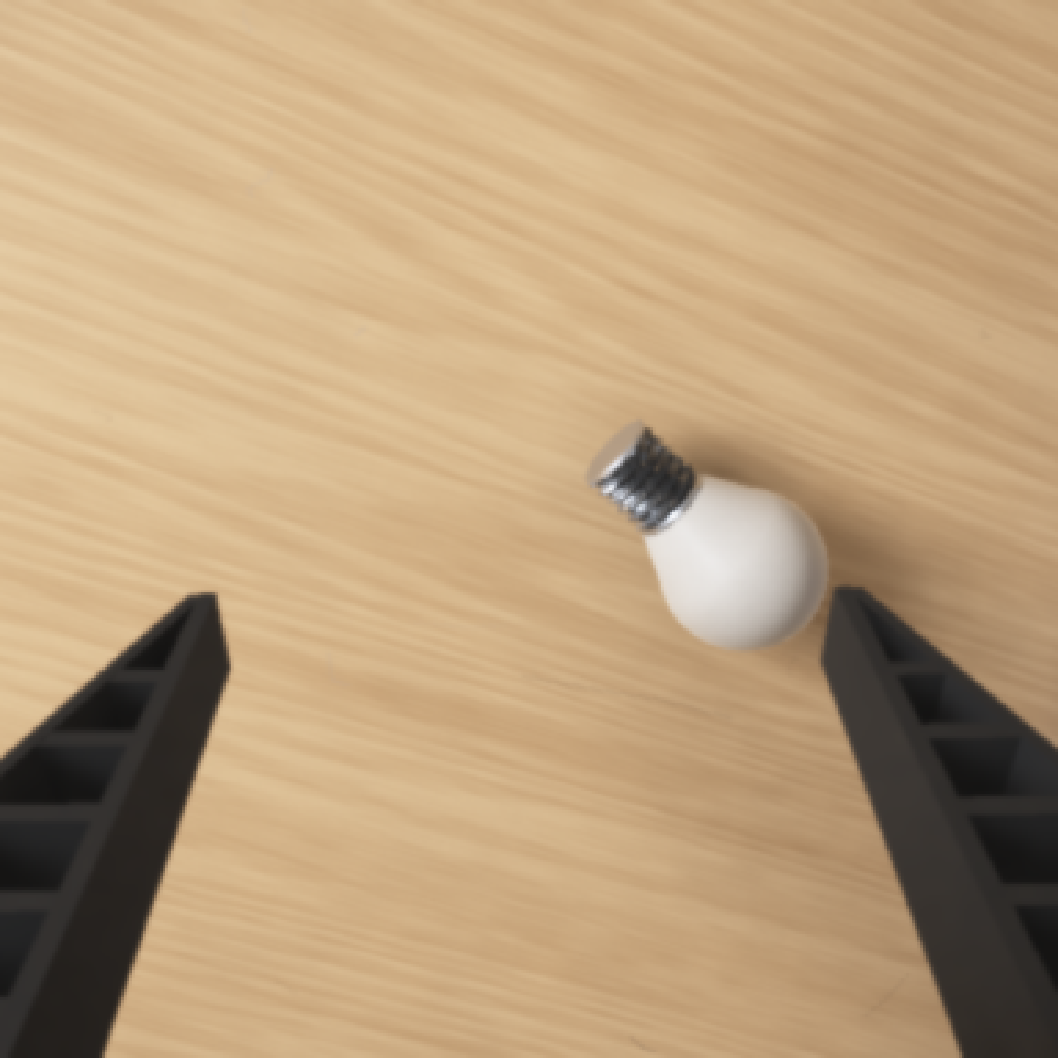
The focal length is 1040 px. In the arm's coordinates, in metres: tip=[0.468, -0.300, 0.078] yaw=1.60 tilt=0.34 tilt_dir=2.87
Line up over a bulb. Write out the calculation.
Bulb: at (714, 544)
Where the gripper would land: (487, 515)
Error right in the picture ≈ 0.034 m
Error up in the picture ≈ 0.000 m
Picture right, in the arm's axes = (cos(yaw), sin(yaw)) = (cos(1.60), sin(1.60)) = (-0.029, 1.000)
Picture up, in the arm's axes = (-sin(yaw), cos(yaw)) = (-1.000, -0.029)
Move = error right * picture right + error up * picture up = 0.034 * (-0.029, 1.000) + 0.000 * (-1.000, -0.029) = (-0.001, 0.034) m
Target = tip + move = (0.468, -0.300) + (-0.001, 0.034) = (0.467, -0.266) m
Distance to move = sqrt((-0.001)^2 + 0.034^2) = 0.034 m
Already lined up (within 0.02 m)? 0.034 >= 0.02, so no
